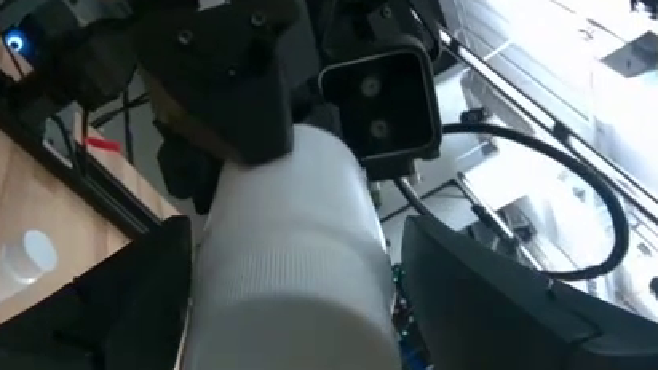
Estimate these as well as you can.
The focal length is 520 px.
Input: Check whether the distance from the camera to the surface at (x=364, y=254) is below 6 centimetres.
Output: no
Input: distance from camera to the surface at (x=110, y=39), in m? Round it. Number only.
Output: 0.50
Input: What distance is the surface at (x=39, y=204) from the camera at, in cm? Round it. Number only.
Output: 53
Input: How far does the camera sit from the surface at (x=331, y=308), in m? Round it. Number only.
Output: 0.08
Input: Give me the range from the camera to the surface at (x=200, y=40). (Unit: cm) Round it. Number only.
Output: 14
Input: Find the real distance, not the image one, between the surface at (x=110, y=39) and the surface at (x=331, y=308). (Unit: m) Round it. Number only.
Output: 0.51
